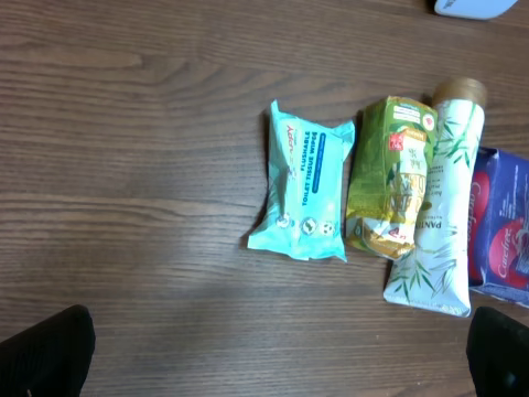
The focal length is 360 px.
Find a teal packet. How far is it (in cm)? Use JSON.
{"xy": [297, 232], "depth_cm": 28.2}
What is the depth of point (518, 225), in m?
0.301
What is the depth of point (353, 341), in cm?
31.4
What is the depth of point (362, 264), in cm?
32.5
